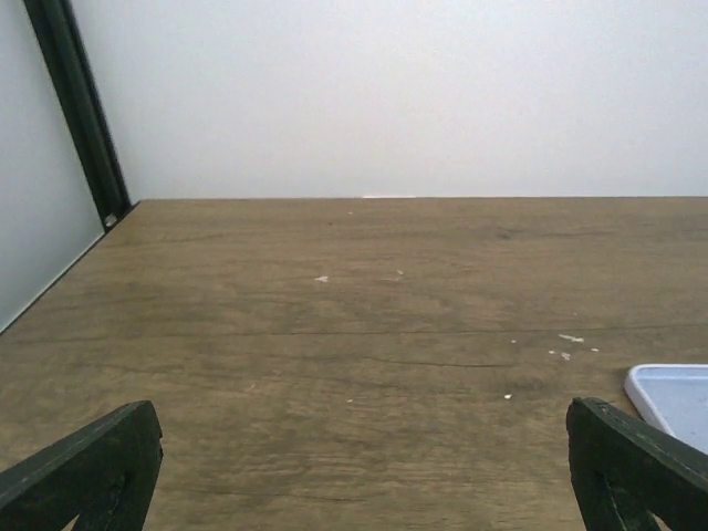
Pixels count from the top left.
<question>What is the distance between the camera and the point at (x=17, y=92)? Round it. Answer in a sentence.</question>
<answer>The point at (x=17, y=92) has a depth from the camera of 39 centimetres.</answer>
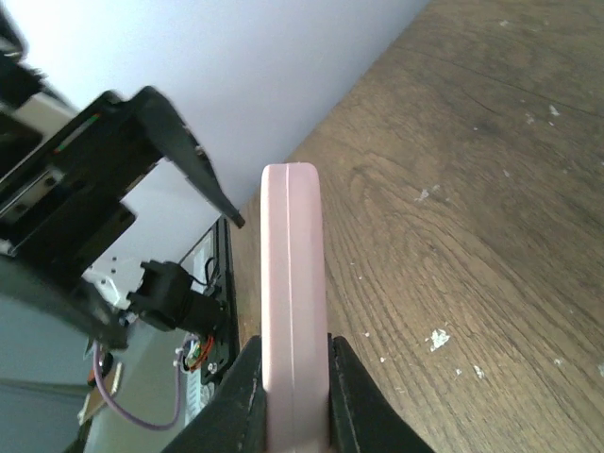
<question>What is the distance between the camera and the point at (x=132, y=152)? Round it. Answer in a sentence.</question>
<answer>The point at (x=132, y=152) has a depth from the camera of 22 centimetres.</answer>
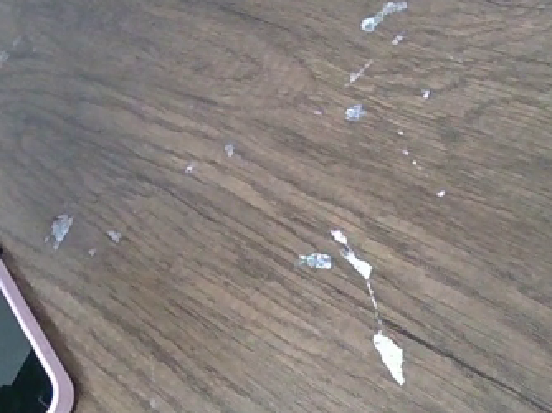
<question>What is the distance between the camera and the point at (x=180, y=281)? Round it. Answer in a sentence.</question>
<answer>The point at (x=180, y=281) has a depth from the camera of 30 centimetres.</answer>
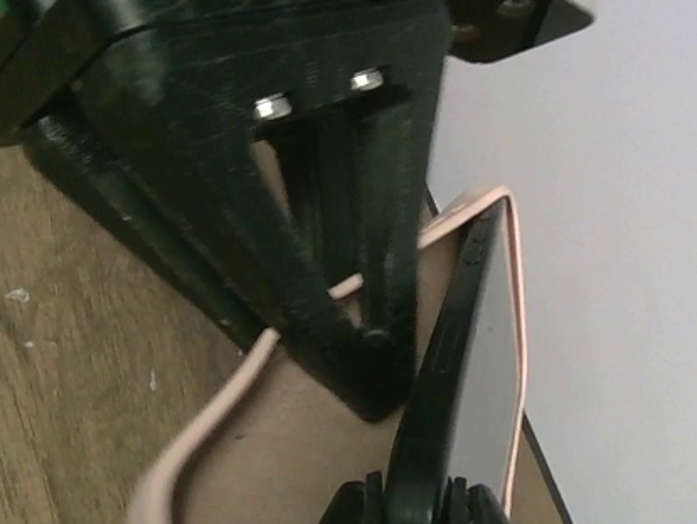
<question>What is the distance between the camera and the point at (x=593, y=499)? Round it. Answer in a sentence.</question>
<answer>The point at (x=593, y=499) has a depth from the camera of 52 centimetres.</answer>
